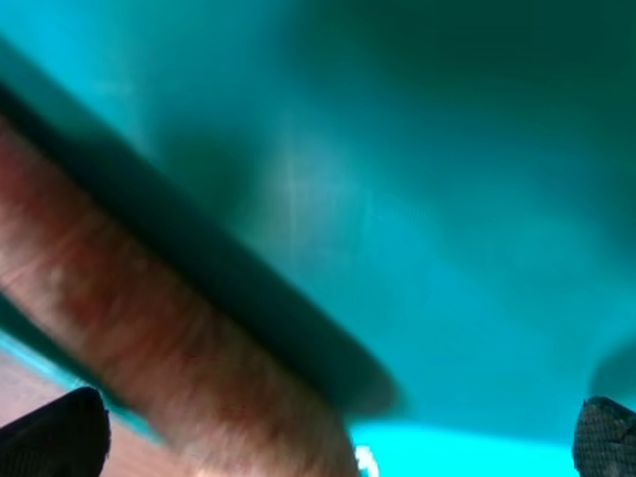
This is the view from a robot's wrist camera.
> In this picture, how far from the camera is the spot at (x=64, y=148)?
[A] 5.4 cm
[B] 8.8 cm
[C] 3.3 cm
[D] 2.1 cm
B
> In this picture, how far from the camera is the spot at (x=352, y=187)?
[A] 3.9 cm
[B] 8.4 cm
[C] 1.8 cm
B
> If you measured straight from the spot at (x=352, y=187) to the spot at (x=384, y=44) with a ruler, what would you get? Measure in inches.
0.9 in
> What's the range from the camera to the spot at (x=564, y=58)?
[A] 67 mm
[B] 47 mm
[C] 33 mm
A
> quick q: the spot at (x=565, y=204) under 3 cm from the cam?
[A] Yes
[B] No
B
